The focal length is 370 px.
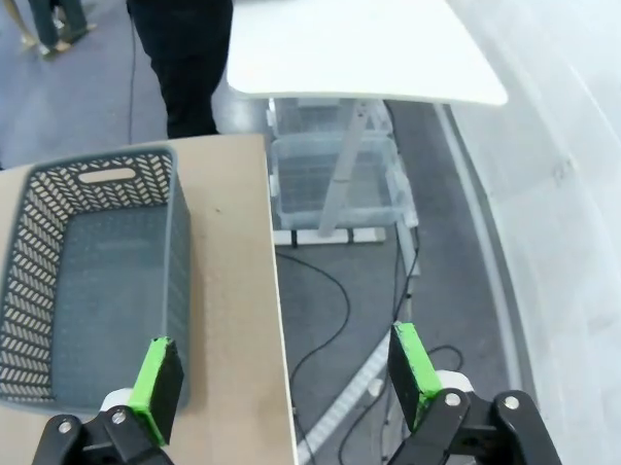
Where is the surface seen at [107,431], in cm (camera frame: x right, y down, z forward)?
(-5.4, 5.3, 8.0)

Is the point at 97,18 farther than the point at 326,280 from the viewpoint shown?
Yes

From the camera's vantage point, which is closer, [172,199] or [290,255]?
[172,199]

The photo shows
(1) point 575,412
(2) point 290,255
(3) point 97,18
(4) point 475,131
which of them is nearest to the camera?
(1) point 575,412

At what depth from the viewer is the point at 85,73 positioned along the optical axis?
1.85 meters

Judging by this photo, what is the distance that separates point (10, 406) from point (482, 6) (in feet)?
6.46

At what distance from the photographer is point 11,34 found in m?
2.13

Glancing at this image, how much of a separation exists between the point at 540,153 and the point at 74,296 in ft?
4.68

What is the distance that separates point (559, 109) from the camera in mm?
1026

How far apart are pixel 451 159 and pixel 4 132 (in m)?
2.53

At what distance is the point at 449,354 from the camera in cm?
131.0

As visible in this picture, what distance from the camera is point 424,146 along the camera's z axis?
1.76 metres

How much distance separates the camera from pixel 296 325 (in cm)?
132.5

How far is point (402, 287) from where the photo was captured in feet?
4.66

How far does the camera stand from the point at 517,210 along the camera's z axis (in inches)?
52.82

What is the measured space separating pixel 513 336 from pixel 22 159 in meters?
2.51

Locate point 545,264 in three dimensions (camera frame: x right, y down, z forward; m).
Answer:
(0.857, 0.112, 1.176)
